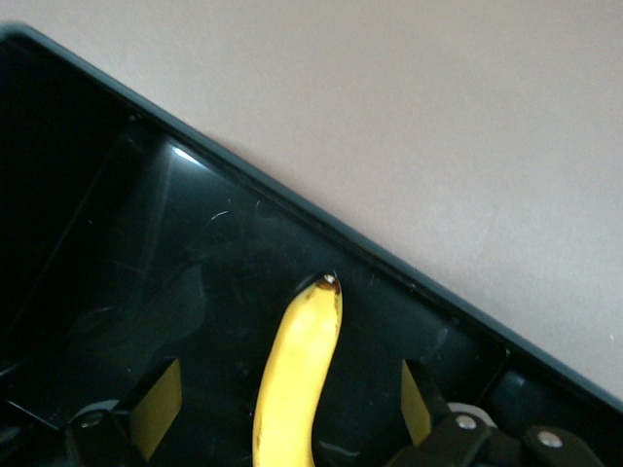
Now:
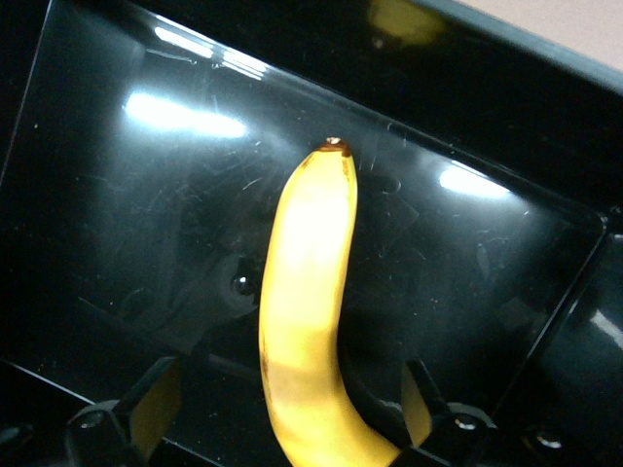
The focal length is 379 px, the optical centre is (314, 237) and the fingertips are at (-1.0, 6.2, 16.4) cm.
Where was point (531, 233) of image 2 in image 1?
[458, 354]
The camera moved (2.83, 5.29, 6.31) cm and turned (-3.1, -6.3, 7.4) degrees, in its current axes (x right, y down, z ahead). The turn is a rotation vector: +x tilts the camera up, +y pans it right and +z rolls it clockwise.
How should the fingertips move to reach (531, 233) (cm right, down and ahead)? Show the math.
Match in image 1: (458, 354)
Lens distortion: small
With the camera's turn undone = (458, 354) rotated by (3.1, 6.3, -7.4) degrees = (519, 314)
Shift in y = 314 - 233 = 81 px
Pixels from centre = 314 - 237 = 77 px
Depth = (focal length * move down - pixels from centre * move ahead) / shift = (379 * 5.29 - 77 * 6.31) / 81 = (2004.91 - 485.87) / 81 = 1519.04 / 81 = 18.8 cm
Right of the camera = (x - centre x) * depth / focal length = (531 - 314) * 18.8 / 379 = 10.8 cm
Down from the camera = (y - centre y) * depth / focal length = (233 - 237) * 18.8 / 379 = -0.2 cm
From the fingertips = (right, down, depth) - fingertips = (10.8, -0.2, 18.8) - (-1.0, 6.2, 16.4) = (11.8, -6.4, 2.4) cm
Would the fingertips close on that exact spot? no
